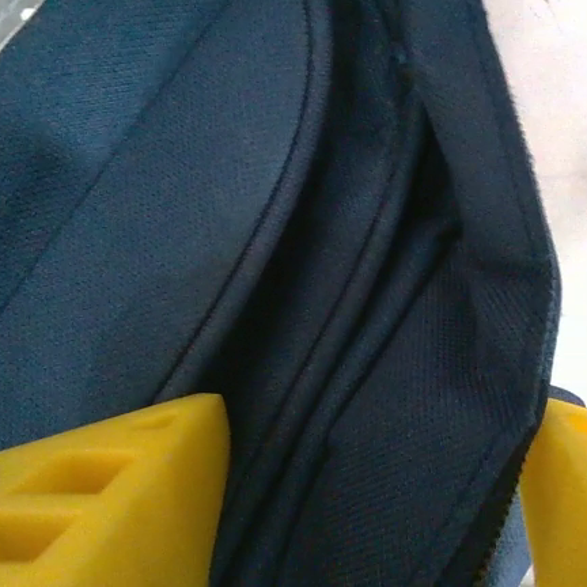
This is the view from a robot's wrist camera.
- Seen from my wrist camera, is the backpack located at <234, 169> above or below my line, and how far? (Unit: cm)
= up: 4.2
- left or right of the jaws: the backpack located at <234, 169>
= left
- Project the fingertip-to-backpack located at <234, 169> vector onto the approach axis: how long is it? (Unit: cm) Leave out the unit.
= 1.5
